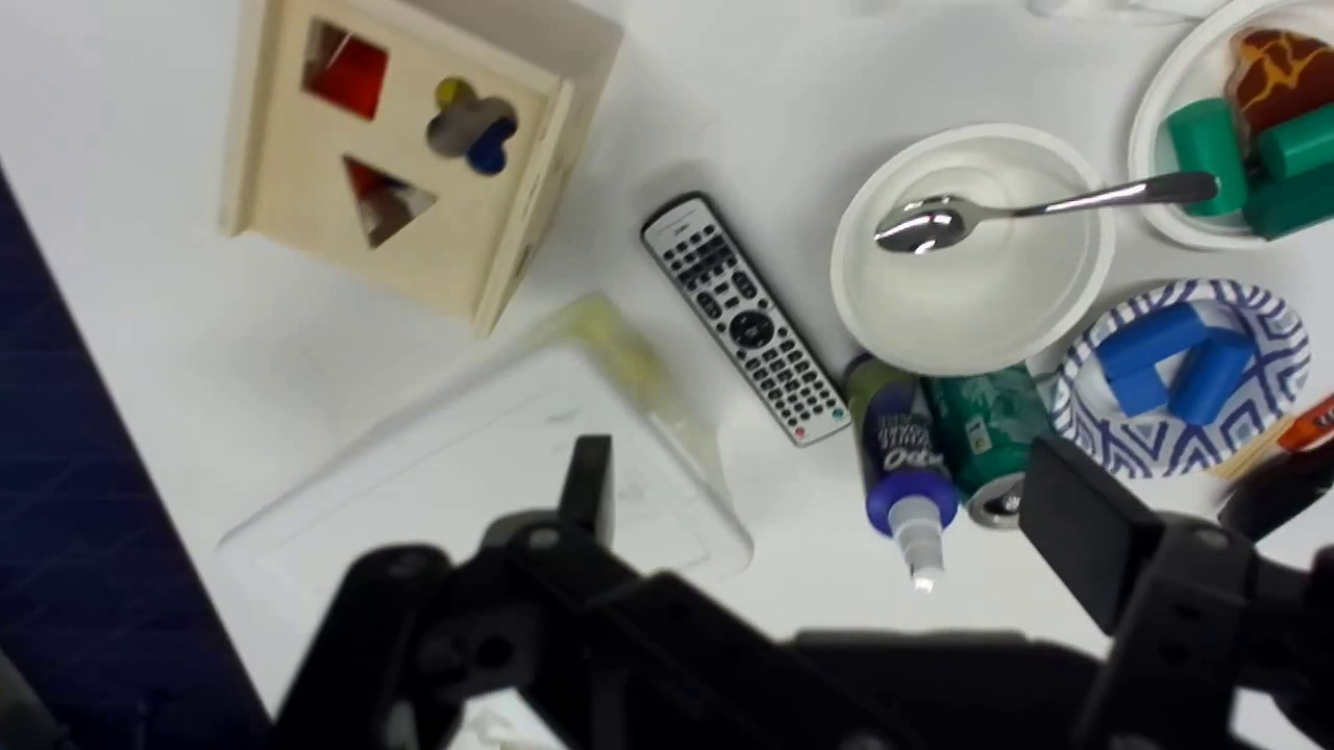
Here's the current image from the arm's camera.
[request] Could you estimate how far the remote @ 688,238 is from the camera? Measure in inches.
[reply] 19.0 in
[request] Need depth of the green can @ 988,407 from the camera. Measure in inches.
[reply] 18.1 in
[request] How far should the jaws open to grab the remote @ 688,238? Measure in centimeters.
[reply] 4.9 cm
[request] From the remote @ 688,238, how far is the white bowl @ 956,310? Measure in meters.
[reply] 0.177 m
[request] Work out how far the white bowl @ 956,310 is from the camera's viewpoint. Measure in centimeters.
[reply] 48.9 cm
